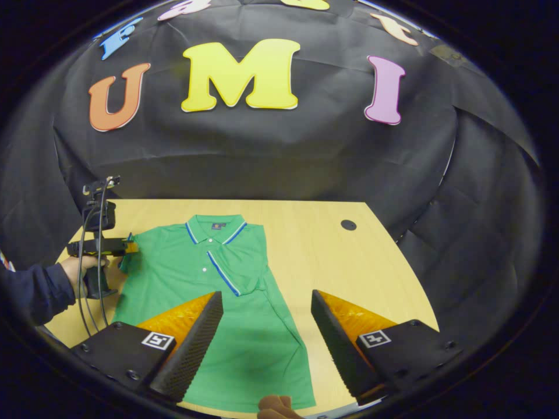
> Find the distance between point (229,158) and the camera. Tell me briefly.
Point (229,158) sits 22.3 inches from the camera.
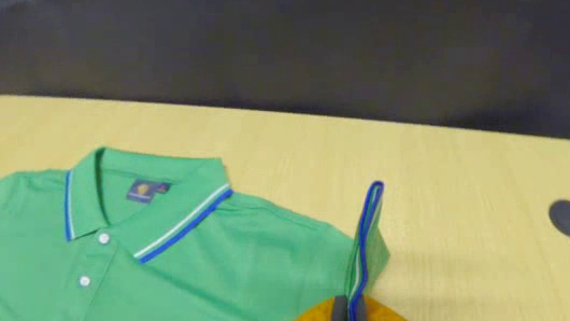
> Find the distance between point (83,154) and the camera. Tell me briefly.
Point (83,154) sits 14.1 inches from the camera.
